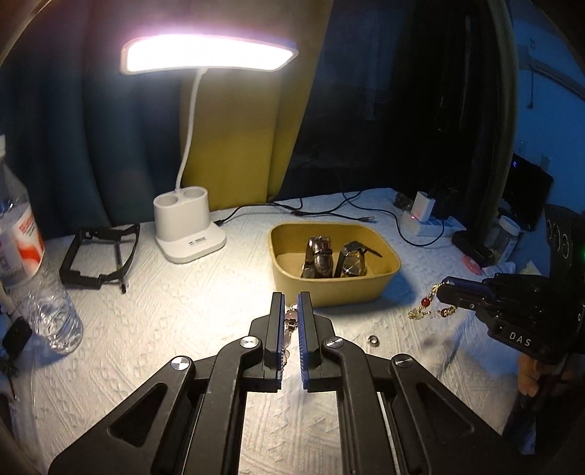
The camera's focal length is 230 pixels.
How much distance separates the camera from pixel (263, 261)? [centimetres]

32.3 centimetres

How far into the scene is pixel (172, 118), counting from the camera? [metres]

0.302 metres

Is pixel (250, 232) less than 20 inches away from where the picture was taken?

Yes

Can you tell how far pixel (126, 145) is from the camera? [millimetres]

268 millimetres

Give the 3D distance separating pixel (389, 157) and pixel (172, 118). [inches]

27.4 inches

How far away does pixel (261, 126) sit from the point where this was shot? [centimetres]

35.3 centimetres

